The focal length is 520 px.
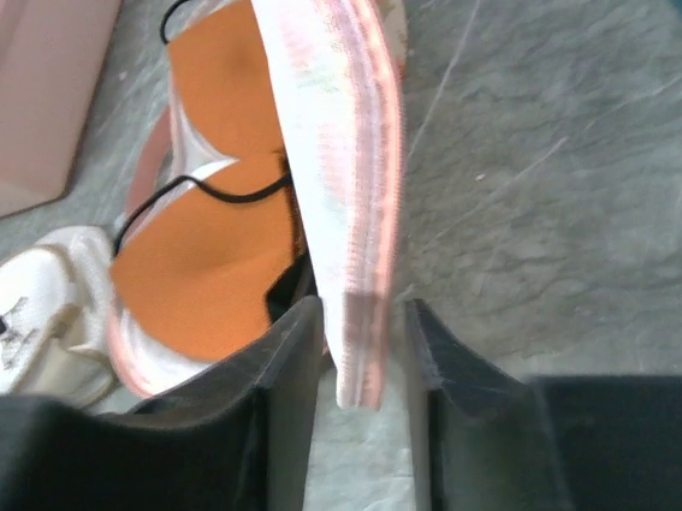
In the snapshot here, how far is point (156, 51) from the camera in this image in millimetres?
520

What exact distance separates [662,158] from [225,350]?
0.231m

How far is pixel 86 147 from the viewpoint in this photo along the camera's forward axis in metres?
0.540

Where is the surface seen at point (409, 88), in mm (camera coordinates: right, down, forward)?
(43, -103, 316)

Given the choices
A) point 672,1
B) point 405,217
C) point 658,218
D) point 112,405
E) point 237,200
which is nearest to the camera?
point 672,1

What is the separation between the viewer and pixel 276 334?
11.4 cm

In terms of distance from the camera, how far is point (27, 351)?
1.364ft

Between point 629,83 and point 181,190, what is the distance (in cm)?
26.9

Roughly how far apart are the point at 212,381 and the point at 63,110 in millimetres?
527

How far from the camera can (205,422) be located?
0.064 meters

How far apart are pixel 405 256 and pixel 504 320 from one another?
0.216 ft

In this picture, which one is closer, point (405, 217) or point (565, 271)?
point (565, 271)

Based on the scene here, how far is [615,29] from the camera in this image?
248 millimetres

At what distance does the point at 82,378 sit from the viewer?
0.388 metres

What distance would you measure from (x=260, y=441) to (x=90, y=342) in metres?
0.331

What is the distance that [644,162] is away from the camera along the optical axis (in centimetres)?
22.1

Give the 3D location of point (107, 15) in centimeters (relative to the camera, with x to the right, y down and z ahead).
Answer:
(-25.3, -26.2, 58.0)

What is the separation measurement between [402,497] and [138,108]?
42.3 cm

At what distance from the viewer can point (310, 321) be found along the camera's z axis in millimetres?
140

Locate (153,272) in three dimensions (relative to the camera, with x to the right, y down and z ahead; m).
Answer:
(-0.116, 0.010, 0.335)

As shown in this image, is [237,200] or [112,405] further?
[112,405]

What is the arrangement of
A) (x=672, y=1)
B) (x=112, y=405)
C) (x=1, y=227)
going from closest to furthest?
(x=672, y=1), (x=112, y=405), (x=1, y=227)

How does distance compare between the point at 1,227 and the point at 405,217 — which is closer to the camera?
the point at 405,217
